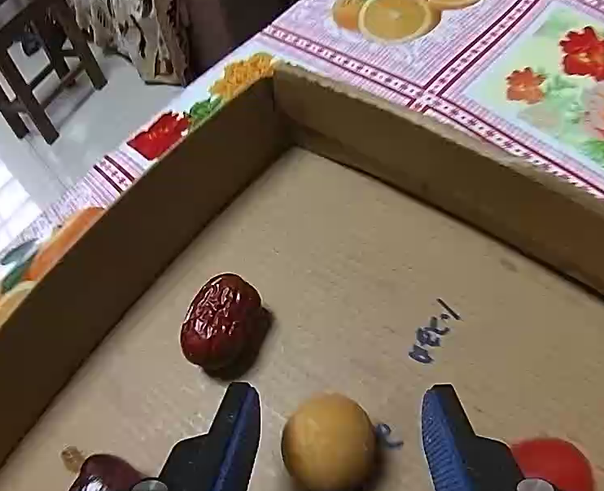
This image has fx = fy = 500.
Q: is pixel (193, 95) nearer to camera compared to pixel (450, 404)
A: Nope.
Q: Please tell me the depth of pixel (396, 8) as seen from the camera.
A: 25.2 centimeters or so.
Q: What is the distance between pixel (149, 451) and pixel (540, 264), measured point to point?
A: About 14.7 centimeters.
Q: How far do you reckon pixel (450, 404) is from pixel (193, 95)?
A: About 20.8 centimeters, straight-line.
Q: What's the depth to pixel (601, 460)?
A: The camera is 12.1 centimeters from pixel (601, 460).
